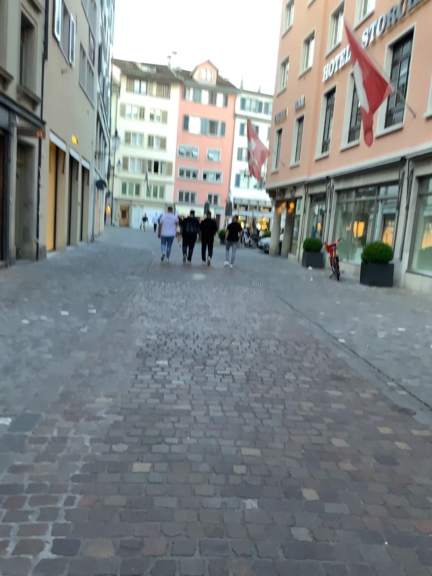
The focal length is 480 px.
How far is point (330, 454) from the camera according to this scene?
2668 millimetres

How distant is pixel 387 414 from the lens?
339 centimetres

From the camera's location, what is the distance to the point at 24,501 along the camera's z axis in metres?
2.06

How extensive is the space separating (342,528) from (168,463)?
90 centimetres

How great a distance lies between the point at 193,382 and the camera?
3756 mm

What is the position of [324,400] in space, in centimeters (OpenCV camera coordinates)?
(81, 89, 358)

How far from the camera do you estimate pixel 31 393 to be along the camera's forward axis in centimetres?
337

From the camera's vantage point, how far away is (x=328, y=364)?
461cm

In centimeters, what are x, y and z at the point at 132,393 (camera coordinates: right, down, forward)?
(-59, 81, 345)

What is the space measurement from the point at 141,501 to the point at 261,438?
0.93 metres

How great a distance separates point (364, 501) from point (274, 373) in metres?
1.95

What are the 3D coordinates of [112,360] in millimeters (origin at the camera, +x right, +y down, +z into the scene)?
(-909, 694, 4238)

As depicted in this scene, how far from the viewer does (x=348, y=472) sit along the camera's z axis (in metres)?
2.47

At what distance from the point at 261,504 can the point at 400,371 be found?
2824 mm

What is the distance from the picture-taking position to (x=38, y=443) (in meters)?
2.62

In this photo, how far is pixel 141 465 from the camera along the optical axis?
2418 mm
